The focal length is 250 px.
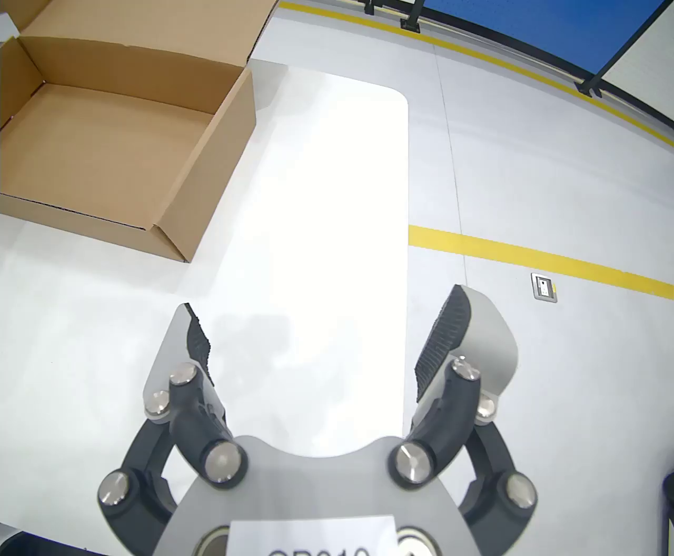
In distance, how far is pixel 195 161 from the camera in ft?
0.685

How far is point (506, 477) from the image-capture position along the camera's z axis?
2.57 inches

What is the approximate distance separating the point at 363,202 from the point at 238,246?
0.485ft

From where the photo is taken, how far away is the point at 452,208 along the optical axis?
3.301ft

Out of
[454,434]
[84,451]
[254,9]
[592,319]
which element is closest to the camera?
[454,434]

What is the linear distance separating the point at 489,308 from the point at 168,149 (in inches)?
14.12

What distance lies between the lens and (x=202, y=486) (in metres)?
0.055

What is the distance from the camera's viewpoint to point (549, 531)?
667 millimetres

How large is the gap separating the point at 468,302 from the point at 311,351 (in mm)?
174

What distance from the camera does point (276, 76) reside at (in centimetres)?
35.2

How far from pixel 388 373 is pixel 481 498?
0.570 ft

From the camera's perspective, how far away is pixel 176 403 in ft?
0.238

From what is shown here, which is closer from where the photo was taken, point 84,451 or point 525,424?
point 84,451

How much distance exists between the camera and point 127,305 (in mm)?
230

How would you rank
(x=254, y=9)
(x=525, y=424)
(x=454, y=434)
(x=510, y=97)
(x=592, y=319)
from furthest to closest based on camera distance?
(x=510, y=97) > (x=592, y=319) > (x=525, y=424) > (x=254, y=9) > (x=454, y=434)

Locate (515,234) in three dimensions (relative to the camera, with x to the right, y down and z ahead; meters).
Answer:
(0.766, -0.175, 1.023)

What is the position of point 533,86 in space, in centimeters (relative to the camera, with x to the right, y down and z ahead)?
(127.4, -120.2, 145.2)

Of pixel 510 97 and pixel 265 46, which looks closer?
pixel 265 46

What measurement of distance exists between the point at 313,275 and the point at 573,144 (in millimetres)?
1913

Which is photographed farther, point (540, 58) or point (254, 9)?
point (540, 58)

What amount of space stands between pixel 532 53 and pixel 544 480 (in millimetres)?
2346

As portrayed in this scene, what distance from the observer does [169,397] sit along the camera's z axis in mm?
76

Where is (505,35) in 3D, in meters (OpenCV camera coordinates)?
(1.108, -1.543, 1.437)
